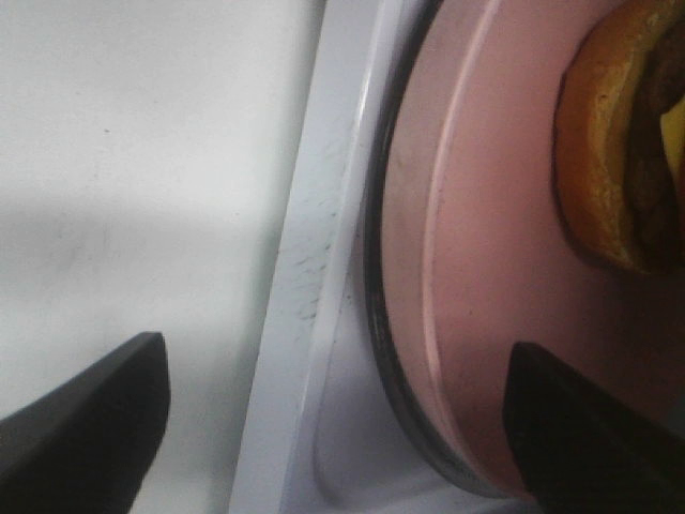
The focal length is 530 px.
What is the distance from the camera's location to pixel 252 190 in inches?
7.11

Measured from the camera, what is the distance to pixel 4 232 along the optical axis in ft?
0.46

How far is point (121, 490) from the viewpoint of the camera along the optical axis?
0.10 metres

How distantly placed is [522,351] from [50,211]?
4.97 inches

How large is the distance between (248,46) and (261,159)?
0.04 meters

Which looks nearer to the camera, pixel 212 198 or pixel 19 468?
pixel 19 468

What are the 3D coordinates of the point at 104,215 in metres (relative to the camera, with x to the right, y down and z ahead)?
(-0.069, -0.006, 0.155)

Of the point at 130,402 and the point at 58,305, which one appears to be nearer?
the point at 130,402

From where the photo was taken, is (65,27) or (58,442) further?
(65,27)

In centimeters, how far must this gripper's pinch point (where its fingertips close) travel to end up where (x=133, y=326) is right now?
7.8

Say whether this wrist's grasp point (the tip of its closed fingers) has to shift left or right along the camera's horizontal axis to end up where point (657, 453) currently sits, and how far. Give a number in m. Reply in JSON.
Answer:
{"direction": "right", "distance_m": 0.046}

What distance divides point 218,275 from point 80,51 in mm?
76

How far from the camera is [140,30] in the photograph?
15.3 cm

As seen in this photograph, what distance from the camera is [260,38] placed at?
0.17m

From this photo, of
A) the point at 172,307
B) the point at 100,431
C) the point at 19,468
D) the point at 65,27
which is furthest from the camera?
the point at 172,307

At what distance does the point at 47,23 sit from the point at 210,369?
114mm

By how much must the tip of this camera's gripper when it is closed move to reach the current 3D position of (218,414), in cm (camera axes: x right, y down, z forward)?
(-4.3, 3.1, 6.7)

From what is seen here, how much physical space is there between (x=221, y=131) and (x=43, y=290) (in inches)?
2.71

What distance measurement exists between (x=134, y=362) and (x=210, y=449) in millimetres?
102

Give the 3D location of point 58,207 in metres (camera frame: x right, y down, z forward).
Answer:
(-0.078, -0.008, 0.148)

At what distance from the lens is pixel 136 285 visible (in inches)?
6.43

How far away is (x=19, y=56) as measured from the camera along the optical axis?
137mm

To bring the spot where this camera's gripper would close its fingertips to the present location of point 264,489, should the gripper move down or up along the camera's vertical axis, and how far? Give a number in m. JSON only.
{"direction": "down", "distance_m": 0.032}

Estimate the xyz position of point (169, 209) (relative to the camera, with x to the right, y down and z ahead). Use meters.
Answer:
(-0.053, -0.009, 0.165)

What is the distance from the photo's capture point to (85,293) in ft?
0.51

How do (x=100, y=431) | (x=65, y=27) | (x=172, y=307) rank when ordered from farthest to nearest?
(x=172, y=307)
(x=65, y=27)
(x=100, y=431)

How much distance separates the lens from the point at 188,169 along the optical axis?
0.17 m
